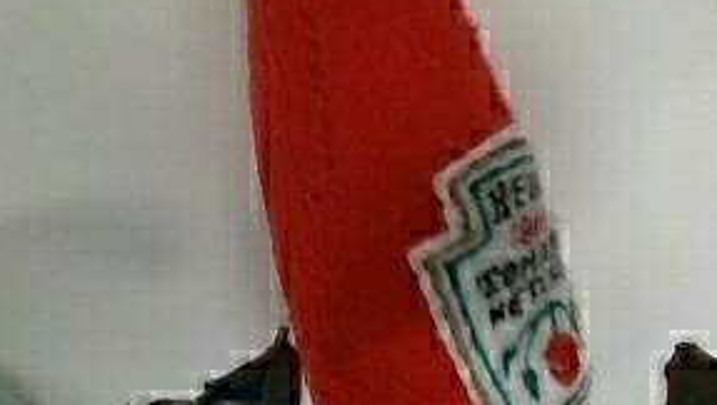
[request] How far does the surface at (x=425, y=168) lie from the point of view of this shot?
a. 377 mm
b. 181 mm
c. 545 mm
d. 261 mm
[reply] b
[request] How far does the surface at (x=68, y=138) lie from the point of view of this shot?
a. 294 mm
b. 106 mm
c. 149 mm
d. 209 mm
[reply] d
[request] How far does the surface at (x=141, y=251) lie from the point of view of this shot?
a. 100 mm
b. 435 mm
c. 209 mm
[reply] c
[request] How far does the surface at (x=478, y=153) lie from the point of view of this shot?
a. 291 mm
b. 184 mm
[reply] b
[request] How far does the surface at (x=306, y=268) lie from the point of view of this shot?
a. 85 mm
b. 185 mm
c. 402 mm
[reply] b
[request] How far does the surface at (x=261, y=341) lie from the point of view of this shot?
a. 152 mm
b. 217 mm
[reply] b
